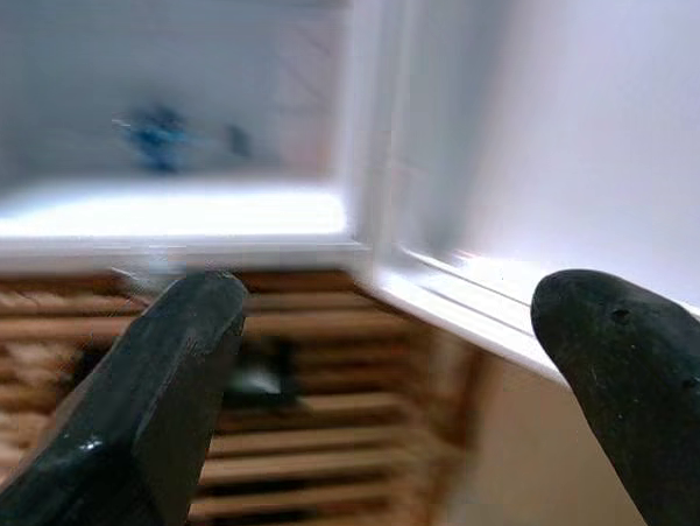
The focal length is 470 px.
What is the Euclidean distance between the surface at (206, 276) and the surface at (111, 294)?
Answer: 36.5 centimetres
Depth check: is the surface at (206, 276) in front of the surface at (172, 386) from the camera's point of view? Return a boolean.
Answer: false
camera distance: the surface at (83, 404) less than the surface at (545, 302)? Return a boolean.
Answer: true
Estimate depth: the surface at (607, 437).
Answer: 8.0 centimetres
